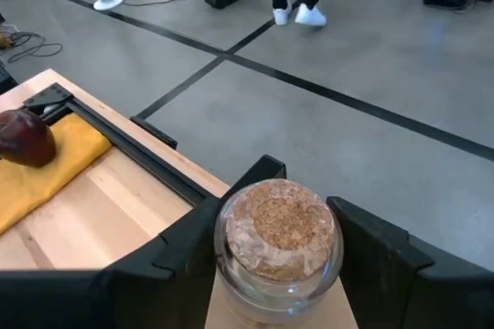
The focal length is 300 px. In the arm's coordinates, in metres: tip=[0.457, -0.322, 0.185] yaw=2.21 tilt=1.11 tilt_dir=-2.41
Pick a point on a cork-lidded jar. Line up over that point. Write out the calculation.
Cork-lidded jar: at (277, 239)
Spot straight below the gripper: (276, 213)
Gap right in the image ≈ 0.002 m
Gap up in the image ≈ -0.023 m
Image right, in the arm's axes = (cos(yaw), sin(yaw)) = (cos(2.21), sin(2.21)) = (-0.597, 0.803)
Image up, in the arm's axes = (-sin(yaw), cos(yaw)) = (-0.803, -0.597)
Move = gap right × image right + gap up × image up = 0.002 × (-0.597, 0.803) + (-0.023) × (-0.803, -0.597) = (0.017, 0.015) m
New position = tip + move = (0.457, -0.322) + (0.017, 0.015) = (0.474, -0.307) m
Length of the move = √(0.017² + 0.015²) = 0.023 m
Lined up already (within 0.02 m)? 0.023 ≥ 0.02, so no
